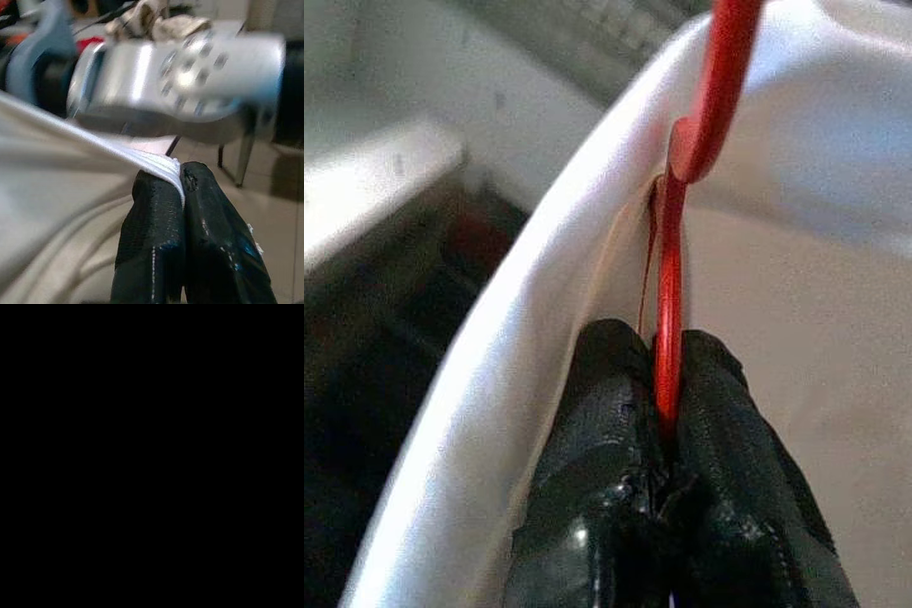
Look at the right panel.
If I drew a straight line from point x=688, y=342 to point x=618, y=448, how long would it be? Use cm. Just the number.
2.6
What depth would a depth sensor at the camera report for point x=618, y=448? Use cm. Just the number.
6.2
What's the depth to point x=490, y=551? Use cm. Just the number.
7.1
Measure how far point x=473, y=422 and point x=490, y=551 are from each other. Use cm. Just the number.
1.8
